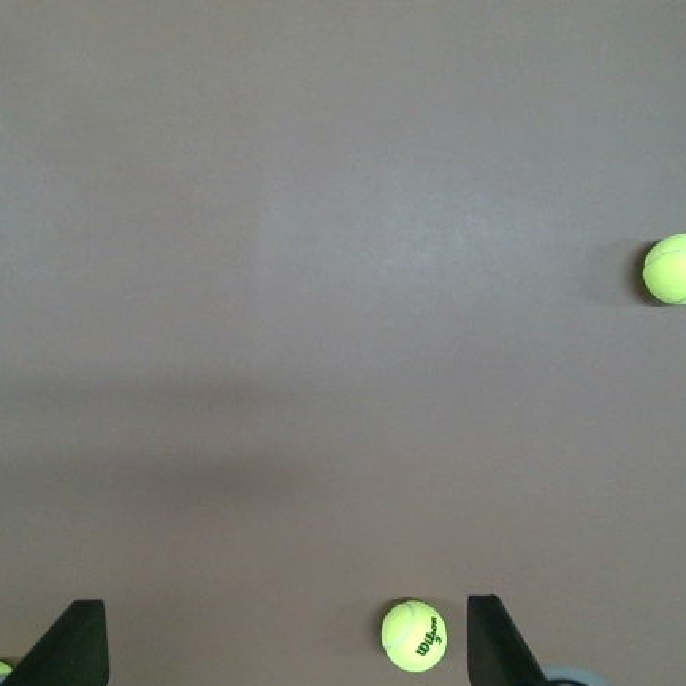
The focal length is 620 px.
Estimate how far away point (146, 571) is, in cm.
66.7
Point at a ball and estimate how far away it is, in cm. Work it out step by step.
Position in the image: (682, 273)
Edge pixels: (683, 233), (683, 303)
Size in the image = 303 - 233 = 70 px
Actual size ≈ 6.5 cm
Depth = focal length · actual size / size in the image = 620 · 6.5 / 70 = 57.6 cm
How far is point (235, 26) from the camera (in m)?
0.584
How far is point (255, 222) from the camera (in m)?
0.612
